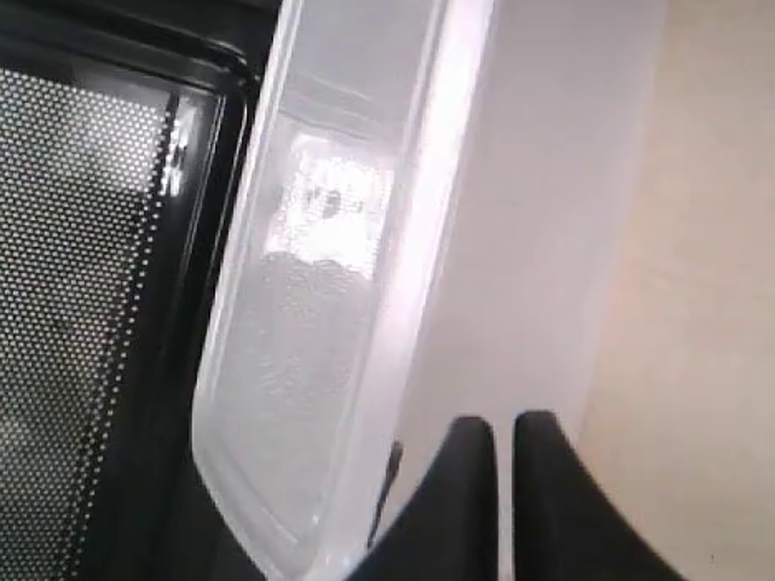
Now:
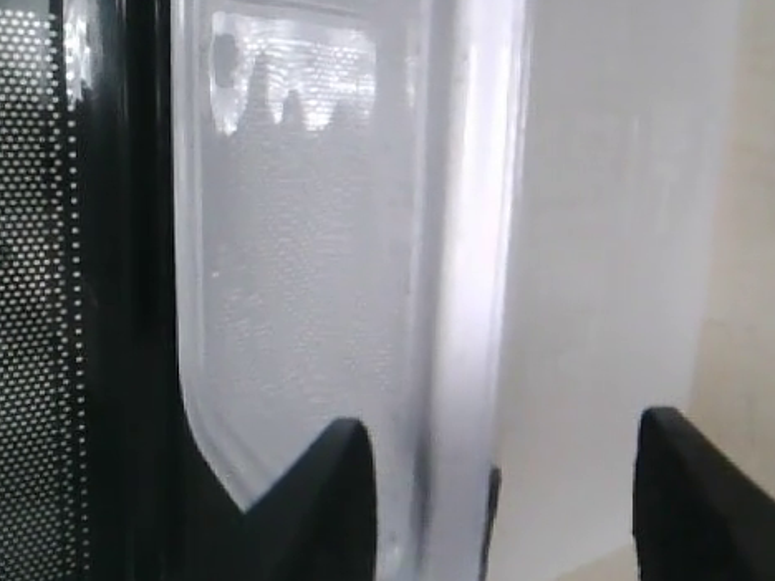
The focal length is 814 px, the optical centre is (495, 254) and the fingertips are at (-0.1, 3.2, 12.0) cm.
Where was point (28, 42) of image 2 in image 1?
[146, 129]
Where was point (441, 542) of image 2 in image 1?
[345, 494]
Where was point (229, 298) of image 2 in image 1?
[245, 333]
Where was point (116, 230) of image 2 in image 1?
[166, 311]
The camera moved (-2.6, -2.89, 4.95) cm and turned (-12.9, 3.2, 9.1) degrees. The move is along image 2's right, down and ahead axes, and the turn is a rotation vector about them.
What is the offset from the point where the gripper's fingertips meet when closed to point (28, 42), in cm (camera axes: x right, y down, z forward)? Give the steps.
Same point in image 1: (146, 129)
Lens distortion: small
Without the rotation = (146, 129) rotated by (12.9, -3.2, -9.1) degrees = (37, -7)
Shift in y = -7 - 42 = -49 px
Pixels from centre = -7 - 254 = -261 px
Depth = (focal length * move down - pixels from centre * move ahead) / shift = (814 * (-2.89) - (-261) * 4.95) / (-49) = (-2352.46 - (-1291.95)) / (-49) = -1060.51 / (-49) = 21.6 cm
Right of the camera ≈ -12.2 cm
Down from the camera ≈ -5.6 cm
From the fingertips = (right, down, depth) - fingertips = (-12.2, -5.6, 21.6) - (-0.1, 3.2, 12.0) = (-12.1, -8.8, 9.6) cm
Would closing now pinch that exact spot? no
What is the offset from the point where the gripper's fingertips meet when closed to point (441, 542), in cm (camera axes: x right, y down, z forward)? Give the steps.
Same point in image 1: (345, 494)
Lens distortion: small
Without the rotation = (345, 494) rotated by (12.9, -3.2, -9.1) degrees = (329, 330)
Shift in y = 330 - 542 = -212 px
Pixels from centre = 330 - 254 = 76 px
Depth = (focal length * move down - pixels from centre * move ahead) / shift = (814 * (-2.89) - 76 * 4.95) / (-212) = (-2352.46 - 376.2) / (-212) = -2728.66 / (-212) = 12.9 cm
Right of the camera = (x - centre x) * depth / focal length = (441 - 495) * 12.9 / 814 = -0.9 cm
Down from the camera = (y - centre y) * depth / focal length = (542 - 254) * 12.9 / 814 = 4.6 cm
From the fingertips = (right, down, depth) - fingertips = (-0.9, 4.6, 12.9) - (-0.1, 3.2, 12.0) = (-0.8, 1.4, 0.9) cm
Would closing now pinch that exact spot? maybe
